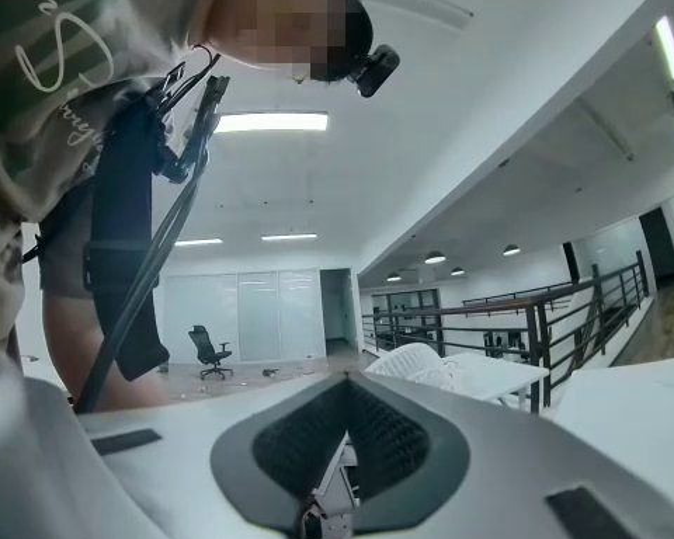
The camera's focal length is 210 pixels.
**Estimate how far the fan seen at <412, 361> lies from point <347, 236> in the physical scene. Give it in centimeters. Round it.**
566 centimeters or so.

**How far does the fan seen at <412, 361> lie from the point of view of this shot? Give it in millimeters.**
I'd say 259 millimeters.

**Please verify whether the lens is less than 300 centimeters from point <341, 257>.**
no

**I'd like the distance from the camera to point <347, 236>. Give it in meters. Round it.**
It's about 5.82 meters away.

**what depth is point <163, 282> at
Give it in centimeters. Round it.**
I'd estimate 482 centimeters.

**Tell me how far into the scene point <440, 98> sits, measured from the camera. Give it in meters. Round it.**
1.72 meters, roughly.

